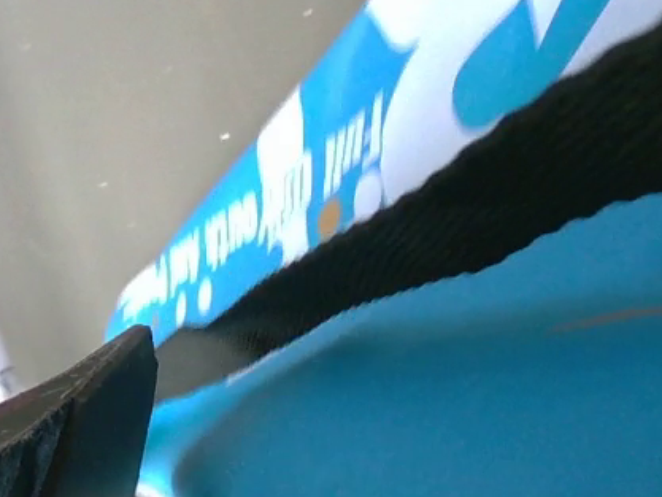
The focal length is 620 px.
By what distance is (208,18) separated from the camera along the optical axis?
26.4 cm

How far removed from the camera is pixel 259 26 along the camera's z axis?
0.244 metres

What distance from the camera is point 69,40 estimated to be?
0.357m

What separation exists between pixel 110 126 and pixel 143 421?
0.870ft

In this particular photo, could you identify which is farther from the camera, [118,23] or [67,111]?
[67,111]

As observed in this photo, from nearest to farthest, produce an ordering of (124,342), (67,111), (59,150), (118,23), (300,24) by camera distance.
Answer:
(124,342) → (300,24) → (118,23) → (67,111) → (59,150)

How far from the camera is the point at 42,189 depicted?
0.470 meters

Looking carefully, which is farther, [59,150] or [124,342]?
[59,150]

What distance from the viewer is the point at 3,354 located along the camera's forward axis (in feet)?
2.634

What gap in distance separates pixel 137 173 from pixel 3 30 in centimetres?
16.6

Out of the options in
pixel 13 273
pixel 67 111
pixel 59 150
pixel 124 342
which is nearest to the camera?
pixel 124 342

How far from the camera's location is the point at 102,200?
401 mm

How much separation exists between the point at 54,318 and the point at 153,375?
469 millimetres

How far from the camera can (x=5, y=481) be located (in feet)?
0.227

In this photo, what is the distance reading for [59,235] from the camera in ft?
1.572

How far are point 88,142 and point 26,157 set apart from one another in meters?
0.117

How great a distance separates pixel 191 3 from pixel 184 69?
31 mm

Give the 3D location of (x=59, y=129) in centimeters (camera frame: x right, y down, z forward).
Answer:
(-18.3, -8.0, 41.0)

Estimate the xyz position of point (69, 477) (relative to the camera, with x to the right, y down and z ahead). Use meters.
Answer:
(-0.038, 0.033, 0.088)

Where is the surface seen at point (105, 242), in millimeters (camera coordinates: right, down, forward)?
(-155, -4, 420)

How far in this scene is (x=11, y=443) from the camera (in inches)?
3.02

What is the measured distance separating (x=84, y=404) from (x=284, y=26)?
7.01 inches

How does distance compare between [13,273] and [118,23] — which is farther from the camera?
[13,273]
